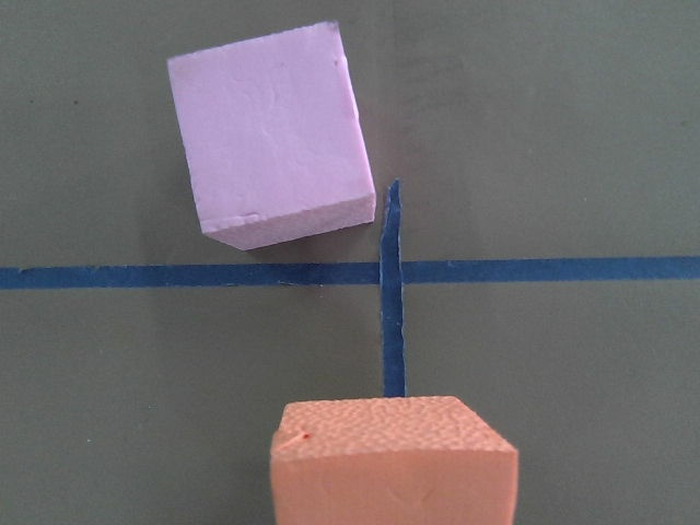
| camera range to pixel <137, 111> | 24 cm |
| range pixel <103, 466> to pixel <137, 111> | 16 cm |
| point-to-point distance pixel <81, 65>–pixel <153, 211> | 8 cm |
